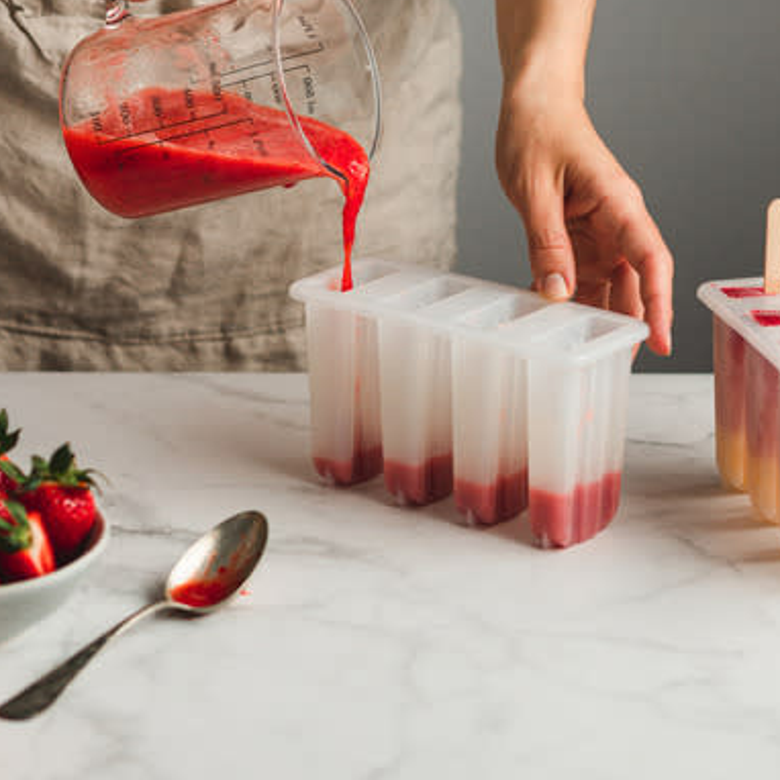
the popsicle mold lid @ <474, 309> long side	16 cm.
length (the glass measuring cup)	13 cm.
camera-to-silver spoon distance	90 cm.
